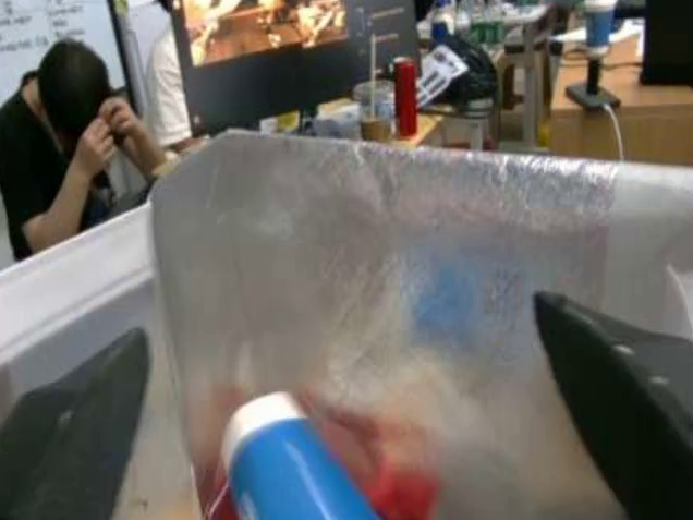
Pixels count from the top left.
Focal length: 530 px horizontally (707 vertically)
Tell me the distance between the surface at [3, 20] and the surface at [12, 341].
I'd say 2.520 metres.

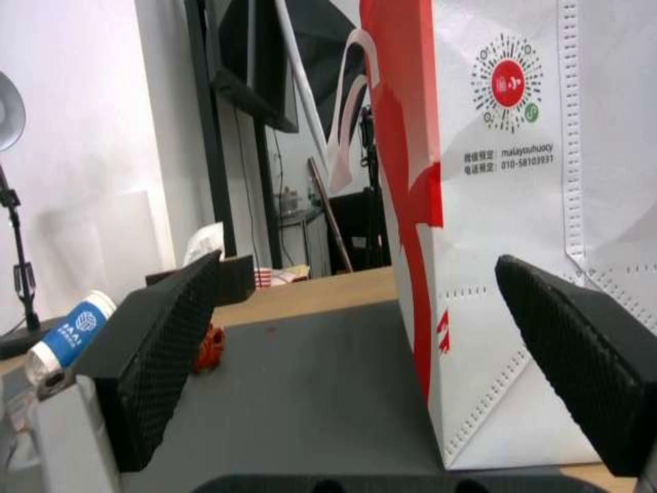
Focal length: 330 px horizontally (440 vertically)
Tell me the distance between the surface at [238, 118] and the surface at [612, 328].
I'd say 1.335 metres.

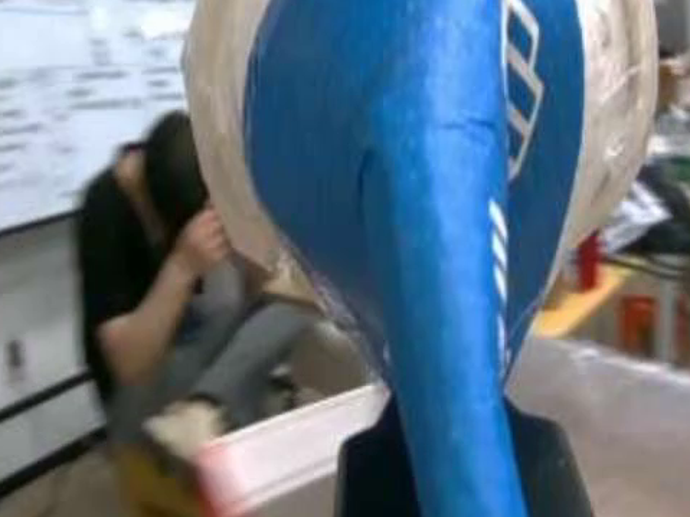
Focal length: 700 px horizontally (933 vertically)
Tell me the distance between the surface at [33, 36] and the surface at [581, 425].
I'd say 2.452 metres.

